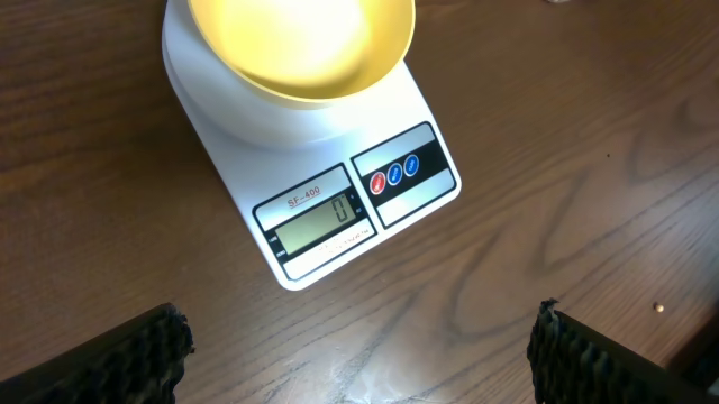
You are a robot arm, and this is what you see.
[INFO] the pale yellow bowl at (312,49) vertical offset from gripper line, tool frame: Up 6 cm.
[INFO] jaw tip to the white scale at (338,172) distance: 16 cm.
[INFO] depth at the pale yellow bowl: 23 cm.
